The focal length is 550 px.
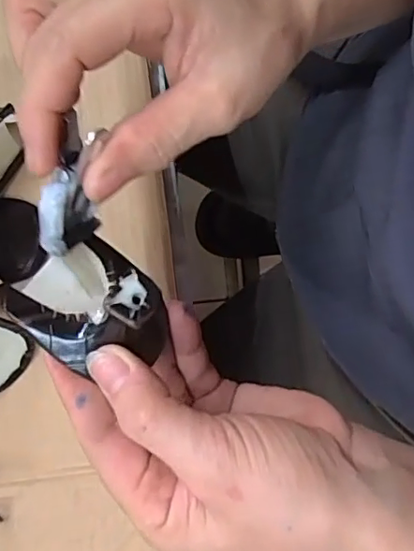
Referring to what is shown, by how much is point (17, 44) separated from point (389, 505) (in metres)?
0.225

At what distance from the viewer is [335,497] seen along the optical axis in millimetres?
212

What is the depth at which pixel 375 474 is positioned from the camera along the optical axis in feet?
0.748

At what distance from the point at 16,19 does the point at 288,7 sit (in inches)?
4.34

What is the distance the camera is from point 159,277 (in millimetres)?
301

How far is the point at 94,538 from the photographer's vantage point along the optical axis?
298 mm

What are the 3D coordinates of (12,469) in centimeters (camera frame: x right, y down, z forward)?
(-10.1, 9.7, 30.3)

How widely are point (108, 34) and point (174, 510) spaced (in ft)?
0.576

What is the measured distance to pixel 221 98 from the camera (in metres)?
0.197

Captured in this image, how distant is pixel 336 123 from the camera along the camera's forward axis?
0.356 m

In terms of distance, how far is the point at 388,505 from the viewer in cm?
22.4

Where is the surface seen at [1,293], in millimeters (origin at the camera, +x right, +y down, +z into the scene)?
(-77, 5, 208)

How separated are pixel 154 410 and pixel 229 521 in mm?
48

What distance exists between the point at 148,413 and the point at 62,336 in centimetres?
4.5

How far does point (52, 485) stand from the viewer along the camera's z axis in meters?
0.301

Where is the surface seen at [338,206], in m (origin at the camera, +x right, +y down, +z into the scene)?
(0.079, -0.044, 0.333)

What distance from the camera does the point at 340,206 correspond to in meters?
0.332

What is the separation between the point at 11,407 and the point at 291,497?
0.164m
